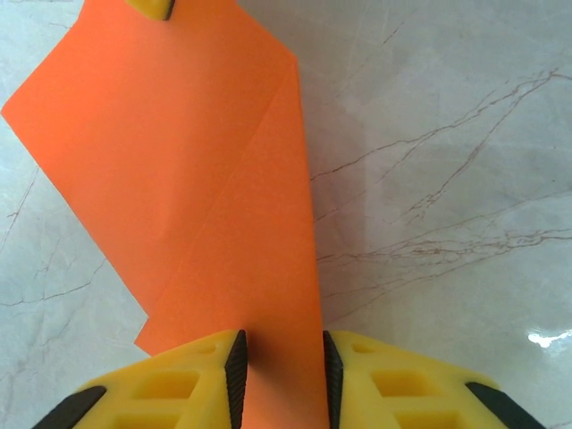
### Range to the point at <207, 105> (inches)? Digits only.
4.2

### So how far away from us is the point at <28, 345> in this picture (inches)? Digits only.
6.2

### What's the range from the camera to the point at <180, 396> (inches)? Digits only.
2.8

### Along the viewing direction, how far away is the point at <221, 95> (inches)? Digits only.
4.2

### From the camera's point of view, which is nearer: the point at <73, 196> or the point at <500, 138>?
point at <500, 138>

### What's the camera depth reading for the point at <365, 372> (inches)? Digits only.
2.7

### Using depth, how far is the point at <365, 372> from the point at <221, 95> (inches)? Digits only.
3.3

